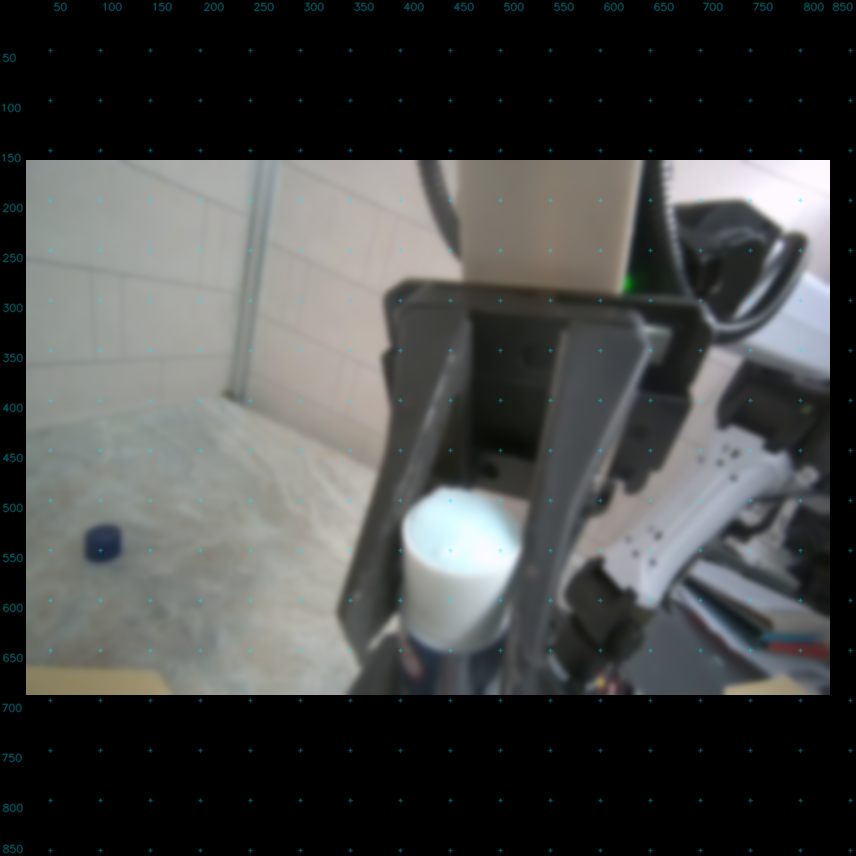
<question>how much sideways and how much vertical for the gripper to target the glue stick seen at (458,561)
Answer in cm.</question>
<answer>0.1 cm to the right / 4.5 cm up.</answer>
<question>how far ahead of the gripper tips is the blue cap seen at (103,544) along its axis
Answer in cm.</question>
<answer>About 20.2 cm.</answer>
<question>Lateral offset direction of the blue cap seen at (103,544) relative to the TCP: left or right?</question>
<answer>Left.</answer>
